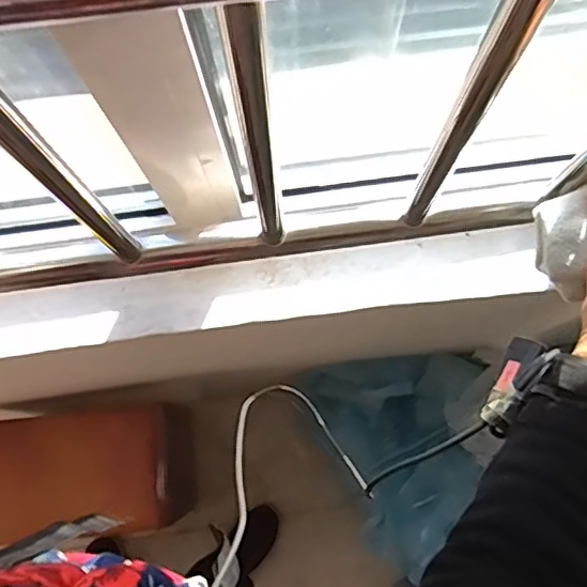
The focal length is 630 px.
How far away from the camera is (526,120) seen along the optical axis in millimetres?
700

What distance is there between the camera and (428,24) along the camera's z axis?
589mm

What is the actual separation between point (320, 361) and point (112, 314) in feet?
1.577

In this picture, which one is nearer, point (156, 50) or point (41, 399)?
point (156, 50)

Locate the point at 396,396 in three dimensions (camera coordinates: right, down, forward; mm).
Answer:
(187, 186, 1127)

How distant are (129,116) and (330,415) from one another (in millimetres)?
789

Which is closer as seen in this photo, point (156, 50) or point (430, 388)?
point (156, 50)

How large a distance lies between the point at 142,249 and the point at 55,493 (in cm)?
61.9

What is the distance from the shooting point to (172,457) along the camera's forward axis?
1144 mm

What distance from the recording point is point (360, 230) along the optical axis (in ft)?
1.913

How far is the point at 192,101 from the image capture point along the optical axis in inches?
17.70

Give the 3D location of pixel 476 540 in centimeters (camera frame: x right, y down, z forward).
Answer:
(11.1, 14.9, 37.2)

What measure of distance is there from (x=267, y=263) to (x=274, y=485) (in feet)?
2.429

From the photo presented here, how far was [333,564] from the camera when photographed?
1182mm

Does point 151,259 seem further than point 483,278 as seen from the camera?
No

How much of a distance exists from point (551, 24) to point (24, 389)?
3.180ft

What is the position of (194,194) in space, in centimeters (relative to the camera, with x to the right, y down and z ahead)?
(-9.6, -9.6, 61.5)

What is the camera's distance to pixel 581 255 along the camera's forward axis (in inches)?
18.75

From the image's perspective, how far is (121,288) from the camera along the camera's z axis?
743mm

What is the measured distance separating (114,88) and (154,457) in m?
0.728

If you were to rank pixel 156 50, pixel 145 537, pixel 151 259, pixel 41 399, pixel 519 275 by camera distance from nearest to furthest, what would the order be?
pixel 156 50 → pixel 151 259 → pixel 519 275 → pixel 145 537 → pixel 41 399

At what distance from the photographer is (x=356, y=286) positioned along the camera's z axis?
2.420 ft

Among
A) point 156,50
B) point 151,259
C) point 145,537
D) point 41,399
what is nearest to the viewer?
point 156,50
